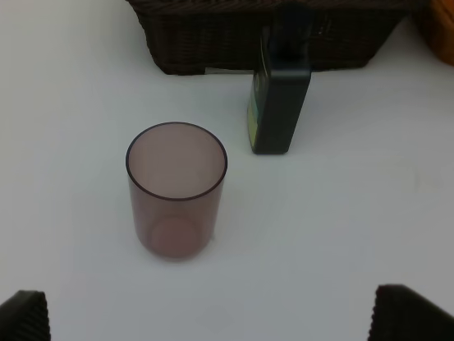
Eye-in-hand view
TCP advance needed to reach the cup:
273 millimeters
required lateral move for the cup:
Left
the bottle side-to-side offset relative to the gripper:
Right: 68 millimeters
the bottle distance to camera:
406 millimeters
